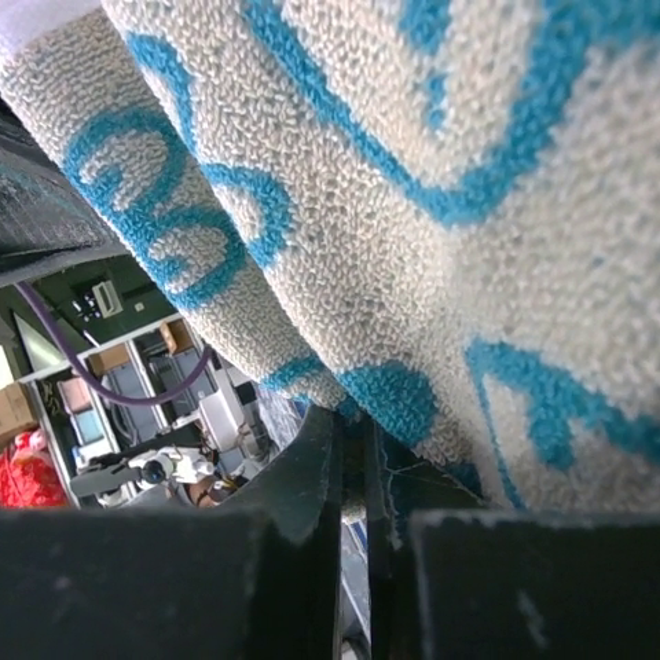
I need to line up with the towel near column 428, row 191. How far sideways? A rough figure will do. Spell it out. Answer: right by one centimetre
